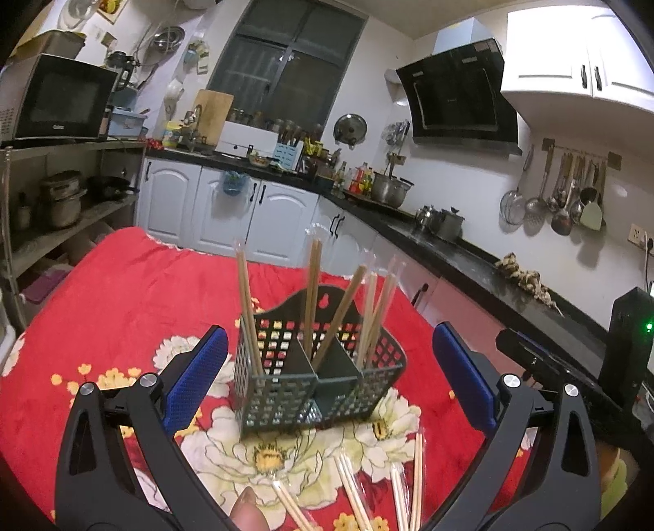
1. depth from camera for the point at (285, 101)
Depth: 1904 mm.
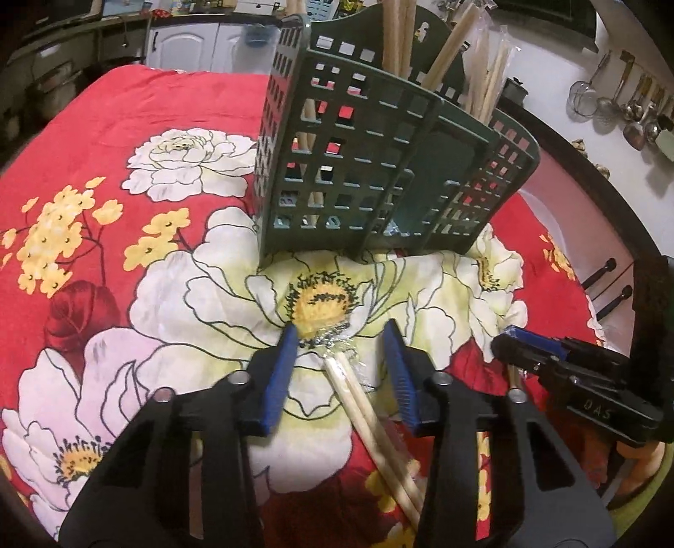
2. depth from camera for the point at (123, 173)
Depth: 133 mm.
